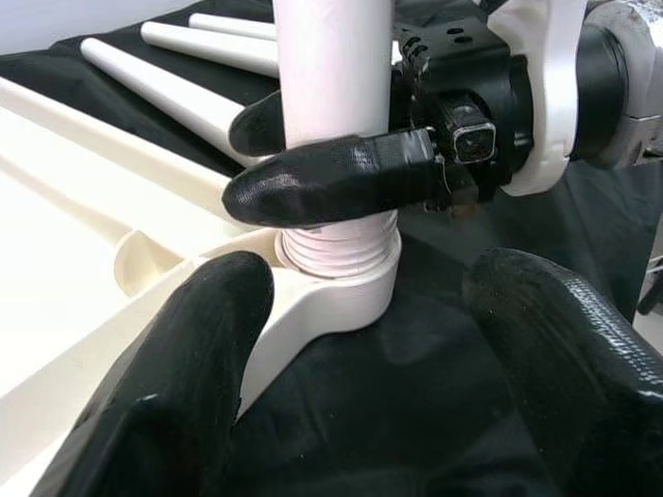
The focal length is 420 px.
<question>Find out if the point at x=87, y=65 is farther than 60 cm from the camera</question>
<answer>No</answer>
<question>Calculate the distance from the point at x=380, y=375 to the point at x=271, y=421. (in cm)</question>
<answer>4.9 cm</answer>
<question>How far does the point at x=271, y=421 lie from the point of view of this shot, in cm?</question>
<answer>16.8 cm, roughly.</answer>
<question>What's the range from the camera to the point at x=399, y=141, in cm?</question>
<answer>Its depth is about 12.2 cm.</answer>
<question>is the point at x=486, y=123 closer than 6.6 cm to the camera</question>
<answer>No</answer>
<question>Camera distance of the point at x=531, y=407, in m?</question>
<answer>The camera is 0.073 m from the point at x=531, y=407.</answer>
